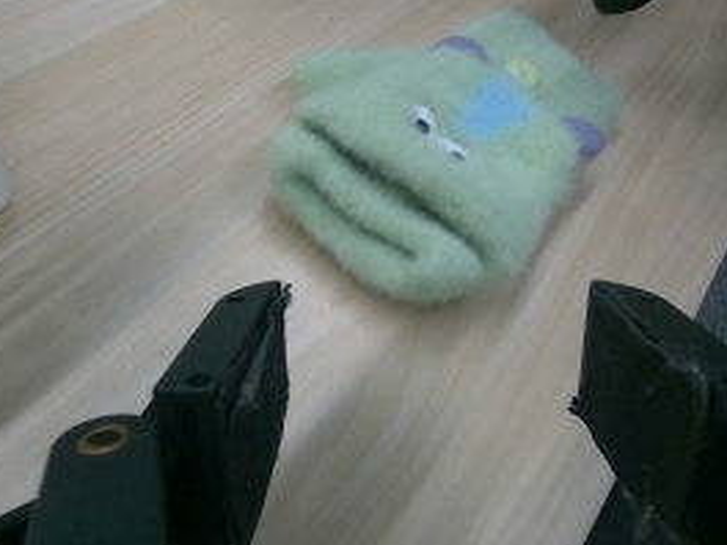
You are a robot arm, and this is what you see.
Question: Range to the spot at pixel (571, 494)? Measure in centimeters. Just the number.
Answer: 13.3

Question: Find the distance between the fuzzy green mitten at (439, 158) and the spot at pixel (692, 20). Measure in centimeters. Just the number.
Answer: 17.9

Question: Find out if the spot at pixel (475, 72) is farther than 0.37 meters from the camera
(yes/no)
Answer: no

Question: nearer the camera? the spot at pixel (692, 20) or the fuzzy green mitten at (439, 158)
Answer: fuzzy green mitten at (439, 158)

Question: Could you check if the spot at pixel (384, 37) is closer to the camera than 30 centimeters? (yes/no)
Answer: yes

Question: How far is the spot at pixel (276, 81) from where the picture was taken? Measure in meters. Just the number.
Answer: 0.188

